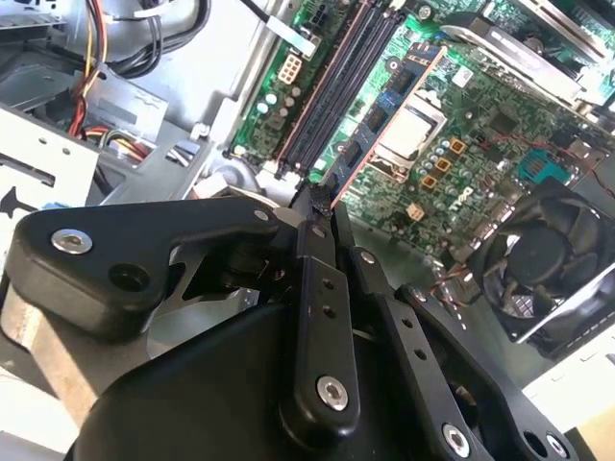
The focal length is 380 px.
The spot at pixel [227, 188] has a depth from the camera of 34 cm.
The camera is separated from the spot at pixel [498, 34] by 21 cm.
Looking through the camera, the spot at pixel [98, 177] is about 22 cm away.
Relative to the camera, the spot at pixel [358, 159] sits at a depth of 15 cm.
The vector from the spot at pixel [175, 156] to the spot at pixel [227, 188] has a length of 7 cm.
The range from the camera to the spot at pixel [175, 156] is 28 cm.
The distance from the spot at pixel [498, 34] to the spot at pixel [372, 77] is 10 cm.
